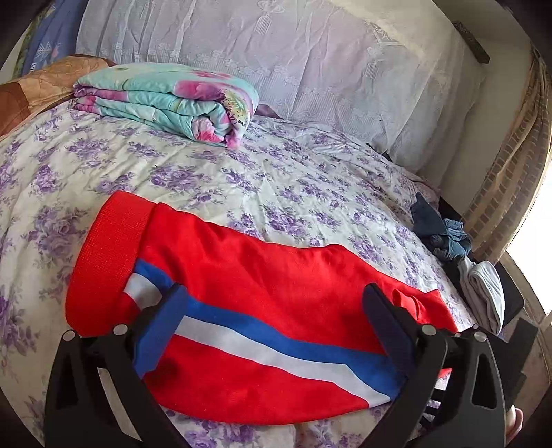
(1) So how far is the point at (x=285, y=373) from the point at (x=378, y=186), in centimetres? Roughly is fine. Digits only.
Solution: 75
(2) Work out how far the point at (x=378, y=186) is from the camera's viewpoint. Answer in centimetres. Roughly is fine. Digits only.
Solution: 71
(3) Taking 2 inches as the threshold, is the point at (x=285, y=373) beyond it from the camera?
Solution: yes
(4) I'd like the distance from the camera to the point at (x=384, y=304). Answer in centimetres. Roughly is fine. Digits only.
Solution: 9
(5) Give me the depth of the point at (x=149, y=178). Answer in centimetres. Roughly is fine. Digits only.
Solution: 22
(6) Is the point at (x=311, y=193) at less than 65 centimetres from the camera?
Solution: yes
